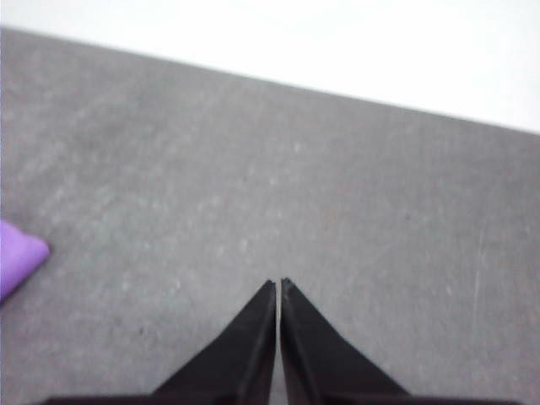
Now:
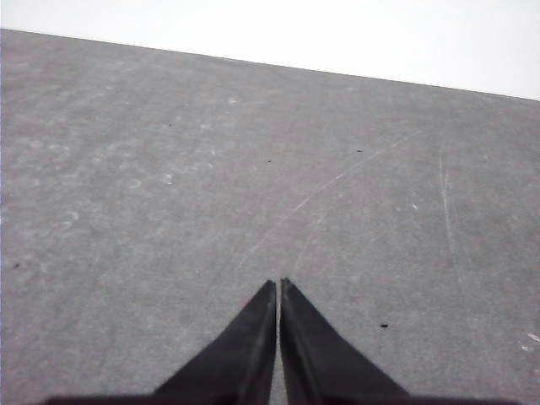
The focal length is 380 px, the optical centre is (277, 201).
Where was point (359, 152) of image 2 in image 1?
[407, 218]
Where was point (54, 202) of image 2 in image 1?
[161, 268]
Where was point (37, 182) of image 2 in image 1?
[148, 245]
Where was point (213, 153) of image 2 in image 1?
[280, 216]
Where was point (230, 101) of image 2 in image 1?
[297, 148]
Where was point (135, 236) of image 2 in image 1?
[221, 307]
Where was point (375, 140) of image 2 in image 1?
[424, 204]
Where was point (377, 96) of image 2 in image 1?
[435, 141]
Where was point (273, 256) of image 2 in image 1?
hidden
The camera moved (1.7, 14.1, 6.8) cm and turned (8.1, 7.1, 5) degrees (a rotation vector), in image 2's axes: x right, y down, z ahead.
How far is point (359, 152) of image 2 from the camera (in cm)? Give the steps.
Same point in image 1: (407, 218)
Lens distortion: small
Corrected for the turn = (407, 218) rotated by (-8.1, -7.1, -5) degrees = (361, 262)
Parallax in y = 262 − 152 = 110 px
Pixels from centre = 262 − 201 = 61 px
Depth = (focal length × move down − pixels from centre × move ahead) ÷ parallax = (380 × 14.1 − 61 × 6.8) ÷ 110 = (5358 − 414.8) ÷ 110 = 4943.2 ÷ 110 = 44.9 cm
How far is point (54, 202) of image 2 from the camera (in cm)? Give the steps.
Same point in image 1: (161, 268)
Lens distortion: small
Corrected for the turn = (161, 268) rotated by (-8.1, -7.1, -5) degrees = (111, 343)
Parallax in y = 343 − 202 = 141 px
Pixels from centre = 343 − 201 = 142 px
Depth = (focal length × move down − pixels from centre × move ahead) ÷ parallax = (380 × 14.1 − 142 × 6.8) ÷ 141 = (5358 − 965.6) ÷ 141 = 4392.4 ÷ 141 = 31.2 cm
